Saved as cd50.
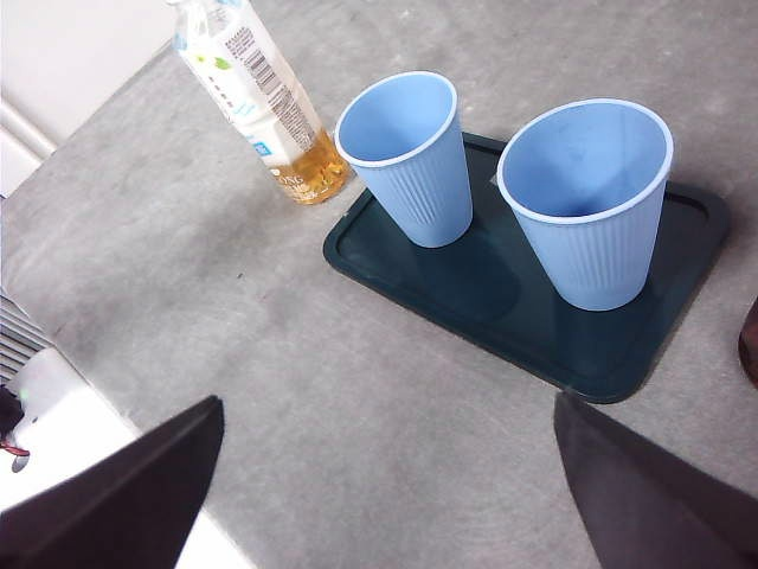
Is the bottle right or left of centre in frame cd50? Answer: left
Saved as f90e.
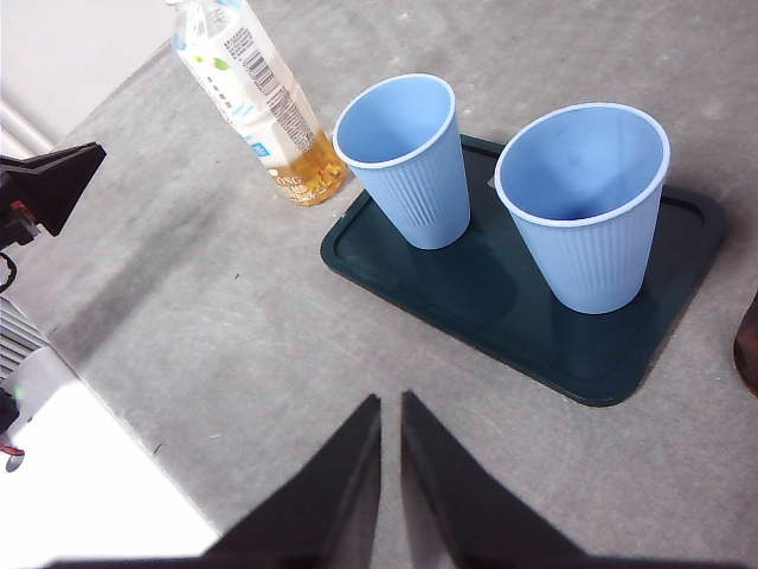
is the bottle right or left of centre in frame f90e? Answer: left
